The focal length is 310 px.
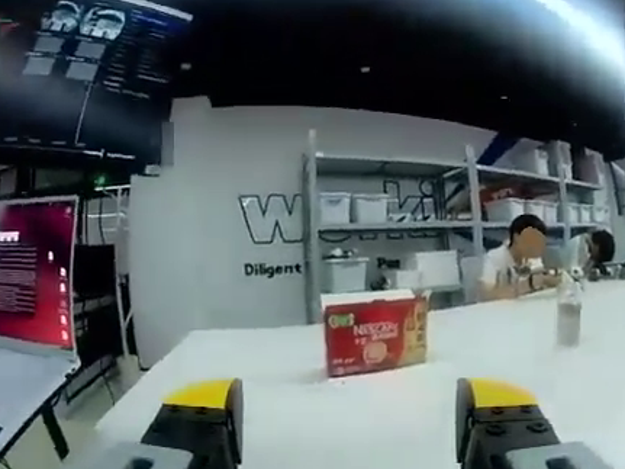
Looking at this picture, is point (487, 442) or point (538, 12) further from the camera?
point (538, 12)

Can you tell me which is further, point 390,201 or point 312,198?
point 390,201

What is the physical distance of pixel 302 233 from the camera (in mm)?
2870

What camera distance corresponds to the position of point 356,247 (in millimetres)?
2912

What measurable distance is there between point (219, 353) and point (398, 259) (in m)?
2.426

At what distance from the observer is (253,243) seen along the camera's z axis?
279.2cm

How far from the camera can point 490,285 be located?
1468 millimetres

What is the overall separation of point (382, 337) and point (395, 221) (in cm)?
208.5

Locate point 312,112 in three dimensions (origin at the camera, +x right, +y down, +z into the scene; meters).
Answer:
(-0.029, -1.248, 2.978)

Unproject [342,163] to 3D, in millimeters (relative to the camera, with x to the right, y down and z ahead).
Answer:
(249, -605, 2549)

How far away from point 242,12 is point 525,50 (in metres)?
2.311

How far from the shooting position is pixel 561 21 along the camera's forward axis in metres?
1.313

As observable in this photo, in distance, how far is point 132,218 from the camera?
241.6 cm

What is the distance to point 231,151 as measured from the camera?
2.813 meters

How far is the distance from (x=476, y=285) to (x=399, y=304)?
1.206m

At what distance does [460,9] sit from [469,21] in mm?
156

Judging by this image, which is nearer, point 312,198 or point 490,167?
point 312,198

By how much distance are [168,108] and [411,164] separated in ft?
8.017

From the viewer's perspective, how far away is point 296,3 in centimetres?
165.5

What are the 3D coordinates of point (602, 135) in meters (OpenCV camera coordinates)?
(4.238, -1.559, 2.820)

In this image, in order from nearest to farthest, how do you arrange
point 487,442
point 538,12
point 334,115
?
point 487,442, point 538,12, point 334,115

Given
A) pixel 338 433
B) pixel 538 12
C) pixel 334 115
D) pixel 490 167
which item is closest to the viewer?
pixel 338 433

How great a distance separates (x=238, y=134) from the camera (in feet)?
9.308
